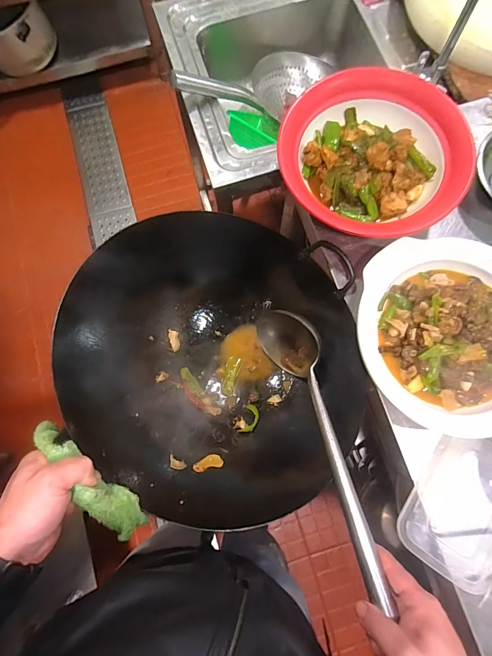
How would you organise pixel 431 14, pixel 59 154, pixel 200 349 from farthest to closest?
pixel 59 154 > pixel 431 14 > pixel 200 349

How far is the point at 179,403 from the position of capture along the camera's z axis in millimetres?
537

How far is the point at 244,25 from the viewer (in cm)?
85.2

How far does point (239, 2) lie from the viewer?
0.819 meters

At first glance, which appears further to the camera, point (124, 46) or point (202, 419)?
point (124, 46)

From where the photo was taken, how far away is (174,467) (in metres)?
0.459

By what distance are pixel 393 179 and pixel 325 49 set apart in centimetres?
63.2

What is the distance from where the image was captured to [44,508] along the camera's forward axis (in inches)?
11.12

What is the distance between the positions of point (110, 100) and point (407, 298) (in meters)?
1.878

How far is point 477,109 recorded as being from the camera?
0.667 metres

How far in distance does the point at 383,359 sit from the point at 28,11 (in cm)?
190.2

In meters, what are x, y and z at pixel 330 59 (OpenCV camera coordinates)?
(0.234, -0.739, 0.943)

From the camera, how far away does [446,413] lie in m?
0.508

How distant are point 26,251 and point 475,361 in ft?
5.780

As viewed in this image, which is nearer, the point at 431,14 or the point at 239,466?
the point at 239,466

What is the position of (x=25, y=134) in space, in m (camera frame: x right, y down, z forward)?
(-1.079, -0.945, 1.682)

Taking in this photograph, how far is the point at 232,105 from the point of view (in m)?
0.952

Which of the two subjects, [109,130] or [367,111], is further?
[109,130]

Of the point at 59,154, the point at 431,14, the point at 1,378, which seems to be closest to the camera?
the point at 431,14

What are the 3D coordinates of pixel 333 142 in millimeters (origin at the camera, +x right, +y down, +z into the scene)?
(152, -320, 589)

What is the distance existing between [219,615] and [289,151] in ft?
2.006

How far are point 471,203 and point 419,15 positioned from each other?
439 mm

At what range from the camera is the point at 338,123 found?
0.612 m
